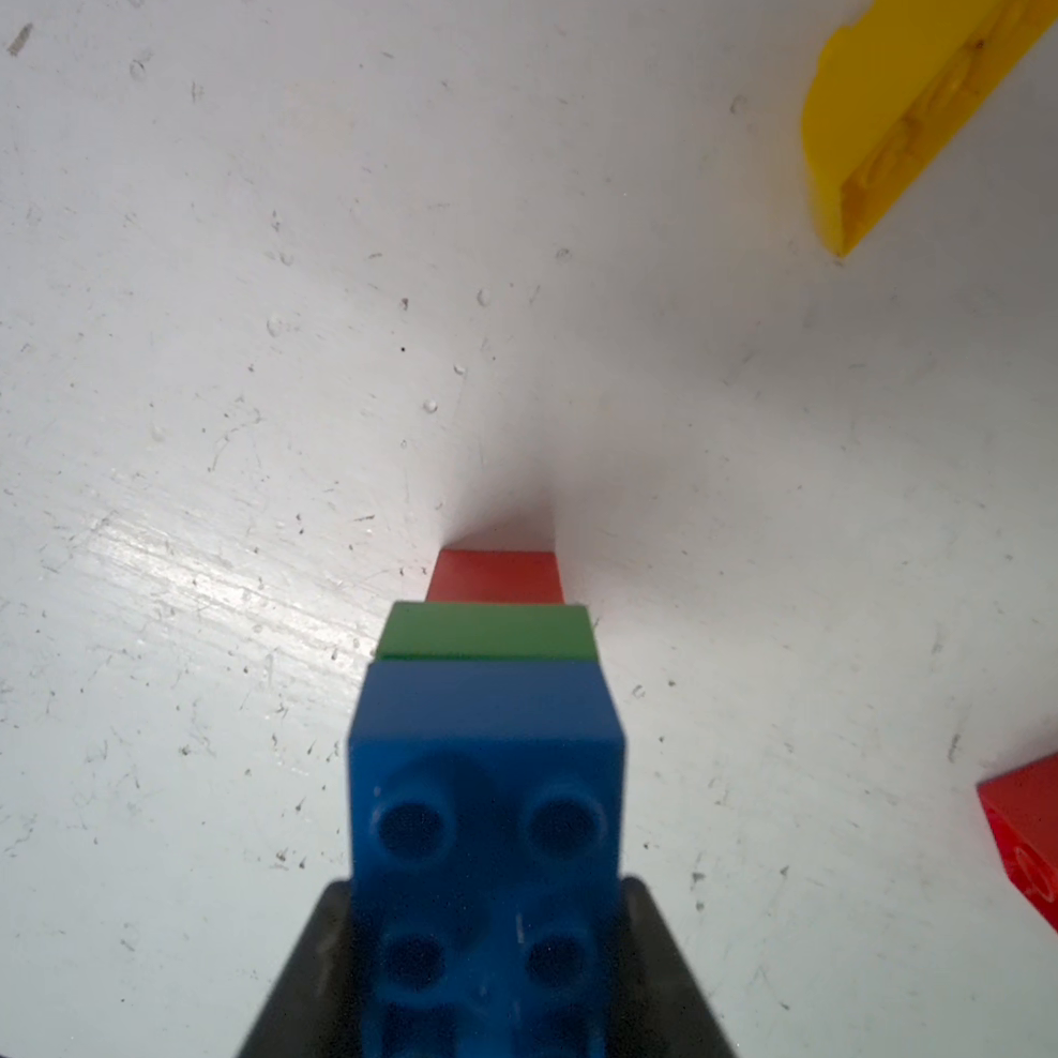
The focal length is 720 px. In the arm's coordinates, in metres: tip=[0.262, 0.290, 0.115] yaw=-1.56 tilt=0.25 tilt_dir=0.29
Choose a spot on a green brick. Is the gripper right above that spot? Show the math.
Green brick: at (487, 632)
Where the gripper would land: (489, 918)
Gap right in the picture ≈ -0.002 m
Gap up in the picture ≈ 0.030 m
Picture right, in the arm's axes = (cos(yaw), sin(yaw)) = (cos(-1.56), sin(-1.56)) = (0.011, -1.000)
Picture up, in the arm's axes = (-sin(yaw), cos(yaw)) = (1.000, 0.011)
Move = gap right * picture right + gap up * picture up = -0.002 * (0.011, -1.000) + 0.030 * (1.000, 0.011) = (0.030, 0.002) m
Goal = tip + move = (0.262, 0.290) + (0.030, 0.002) = (0.292, 0.292) m
Distance to move = sqrt(0.030^2 + 0.002^2) = 0.030 m
Lined up (within 0.02 m)? 0.030 >= 0.02, so no
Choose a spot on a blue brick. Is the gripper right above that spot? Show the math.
Blue brick: at (487, 760)
Where the gripper would land: (489, 918)
Gap right in the picture ≈ 0.000 m
Gap up in the picture ≈ 0.027 m
Picture right, in the arm's axes = (cos(yaw), sin(yaw)) = (cos(-1.56), sin(-1.56)) = (0.011, -1.000)
Picture up, in the arm's axes = (-sin(yaw), cos(yaw)) = (1.000, 0.011)
Move = gap right * picture right + gap up * picture up = 0.000 * (0.011, -1.000) + 0.027 * (1.000, 0.011) = (0.027, 0.000) m
Goal = tip + move = (0.262, 0.290) + (0.027, 0.000) = (0.289, 0.290) m
Distance to move = sqrt(0.027^2 + 0.000^2) = 0.027 m
Lined up (within 0.02 m)? 0.027 >= 0.02, so no
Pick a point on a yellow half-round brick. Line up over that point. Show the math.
Yellow half-round brick: at (942, 73)
Where the gripper would land: (489, 918)
Gap right in the picture ≈ 0.081 m
Gap up in the picture ≈ 0.115 m
Picture right, in the arm's axes = (cos(yaw), sin(yaw)) = (cos(-1.56), sin(-1.56)) = (0.011, -1.000)
Picture up, in the arm's axes = (-sin(yaw), cos(yaw)) = (1.000, 0.011)
Move = gap right * picture right + gap up * picture up = 0.081 * (0.011, -1.000) + 0.115 * (1.000, 0.011) = (0.116, -0.080) m
Goal = tip + move = (0.262, 0.290) + (0.116, -0.080) = (0.378, 0.210) m
Distance to move = sqrt(0.116^2 + (-0.080)^2) = 0.141 m
Already lined up (within 0.02 m)? 0.141 >= 0.02, so no
